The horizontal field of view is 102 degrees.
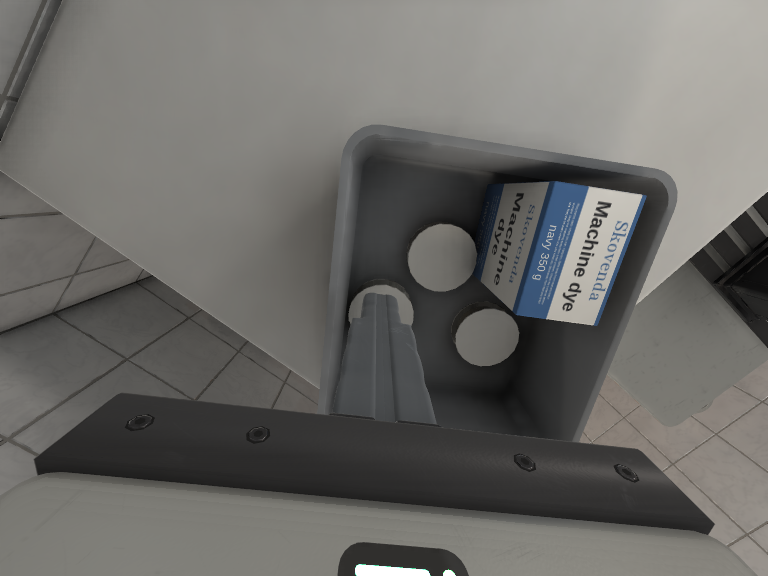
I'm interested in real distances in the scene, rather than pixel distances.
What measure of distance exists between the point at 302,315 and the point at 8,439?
0.434 meters

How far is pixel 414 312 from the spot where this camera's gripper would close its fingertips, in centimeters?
15.6

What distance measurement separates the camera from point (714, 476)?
857mm

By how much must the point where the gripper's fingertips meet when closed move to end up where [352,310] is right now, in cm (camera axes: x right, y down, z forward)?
(-3.0, 0.9, 12.3)

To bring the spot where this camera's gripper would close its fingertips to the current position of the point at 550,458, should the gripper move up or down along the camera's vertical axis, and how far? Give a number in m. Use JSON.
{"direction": "down", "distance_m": 0.024}

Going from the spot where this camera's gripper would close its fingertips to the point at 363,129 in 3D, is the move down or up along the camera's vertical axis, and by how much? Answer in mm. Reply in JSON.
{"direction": "up", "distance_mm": 114}

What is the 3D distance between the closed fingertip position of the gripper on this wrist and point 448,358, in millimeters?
200

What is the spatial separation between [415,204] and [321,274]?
12.7 centimetres

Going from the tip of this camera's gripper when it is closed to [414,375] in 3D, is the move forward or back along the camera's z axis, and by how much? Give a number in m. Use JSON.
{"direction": "back", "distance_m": 0.091}

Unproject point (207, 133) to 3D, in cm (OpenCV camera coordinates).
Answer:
(-17.2, -15.0, 30.4)

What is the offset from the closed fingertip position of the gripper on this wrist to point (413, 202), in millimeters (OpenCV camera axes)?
(34, -103, 114)

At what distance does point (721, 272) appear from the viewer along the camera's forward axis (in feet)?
1.869

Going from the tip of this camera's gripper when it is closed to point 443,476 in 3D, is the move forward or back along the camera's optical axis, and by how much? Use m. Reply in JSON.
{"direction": "back", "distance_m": 0.145}

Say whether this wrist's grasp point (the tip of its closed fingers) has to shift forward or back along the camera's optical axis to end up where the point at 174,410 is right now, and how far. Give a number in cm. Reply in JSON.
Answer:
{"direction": "back", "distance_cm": 13.9}

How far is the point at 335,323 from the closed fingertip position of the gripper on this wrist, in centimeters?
5.6

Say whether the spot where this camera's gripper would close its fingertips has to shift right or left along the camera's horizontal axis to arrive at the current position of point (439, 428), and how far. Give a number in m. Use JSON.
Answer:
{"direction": "right", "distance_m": 0.017}

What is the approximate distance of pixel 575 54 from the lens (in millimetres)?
286

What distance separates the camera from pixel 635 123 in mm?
303

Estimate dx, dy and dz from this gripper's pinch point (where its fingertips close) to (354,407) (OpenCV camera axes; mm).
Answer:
(-5, 21, -113)

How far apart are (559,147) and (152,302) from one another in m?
0.869
